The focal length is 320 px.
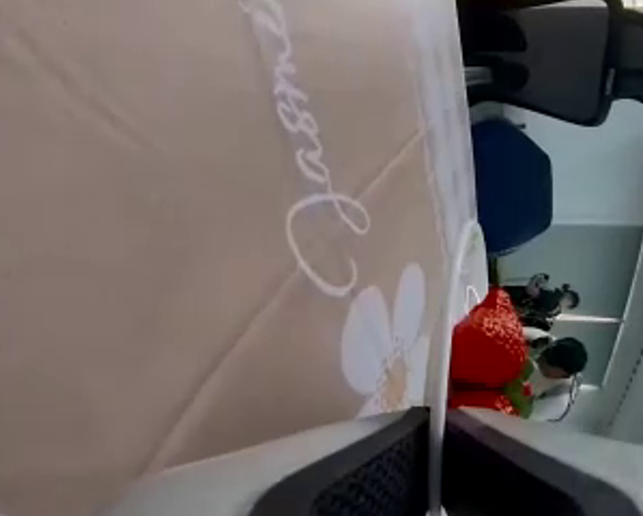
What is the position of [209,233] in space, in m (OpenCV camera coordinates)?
(-0.034, -0.007, 0.104)

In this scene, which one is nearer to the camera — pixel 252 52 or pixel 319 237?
pixel 252 52

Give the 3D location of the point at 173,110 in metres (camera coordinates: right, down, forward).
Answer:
(-0.044, -0.040, 0.090)

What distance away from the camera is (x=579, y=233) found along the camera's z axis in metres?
2.991

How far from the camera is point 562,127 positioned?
2.526 meters

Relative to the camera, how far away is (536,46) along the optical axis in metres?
0.666

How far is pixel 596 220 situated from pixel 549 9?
11.237ft

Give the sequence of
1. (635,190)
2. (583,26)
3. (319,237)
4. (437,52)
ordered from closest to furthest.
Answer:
1. (319,237)
2. (437,52)
3. (583,26)
4. (635,190)

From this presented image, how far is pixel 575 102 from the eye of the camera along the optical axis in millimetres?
725

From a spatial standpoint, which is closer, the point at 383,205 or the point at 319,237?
the point at 319,237

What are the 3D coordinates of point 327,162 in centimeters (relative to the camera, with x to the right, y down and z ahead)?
(0.2, -4.4, 15.1)

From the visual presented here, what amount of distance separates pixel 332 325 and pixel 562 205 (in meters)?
3.919

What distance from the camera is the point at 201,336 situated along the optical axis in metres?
0.101

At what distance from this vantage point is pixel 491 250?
882 mm

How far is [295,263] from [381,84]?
130 mm

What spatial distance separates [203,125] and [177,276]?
4.4cm

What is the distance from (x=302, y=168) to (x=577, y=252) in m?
4.309

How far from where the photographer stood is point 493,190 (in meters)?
0.889

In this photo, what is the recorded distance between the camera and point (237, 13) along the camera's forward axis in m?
0.100

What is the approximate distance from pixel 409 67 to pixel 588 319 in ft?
16.342

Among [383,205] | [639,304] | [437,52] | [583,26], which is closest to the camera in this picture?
[383,205]

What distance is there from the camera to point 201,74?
0.095 meters

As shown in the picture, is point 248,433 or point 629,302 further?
point 629,302
